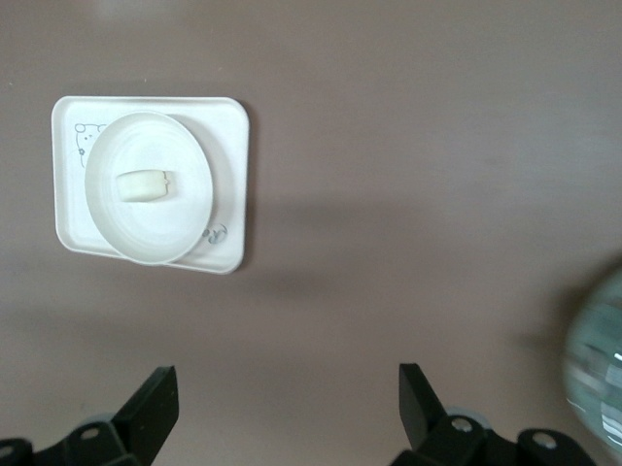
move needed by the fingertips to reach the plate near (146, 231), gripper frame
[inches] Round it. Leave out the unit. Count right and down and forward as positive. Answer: [-9, -1, 14]
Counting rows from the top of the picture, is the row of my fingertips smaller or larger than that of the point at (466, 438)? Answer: smaller
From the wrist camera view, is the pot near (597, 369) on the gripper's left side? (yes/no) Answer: no
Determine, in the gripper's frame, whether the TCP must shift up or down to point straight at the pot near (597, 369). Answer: down
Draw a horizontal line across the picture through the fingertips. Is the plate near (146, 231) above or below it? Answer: above
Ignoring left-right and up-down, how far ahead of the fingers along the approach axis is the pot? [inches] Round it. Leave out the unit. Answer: 5
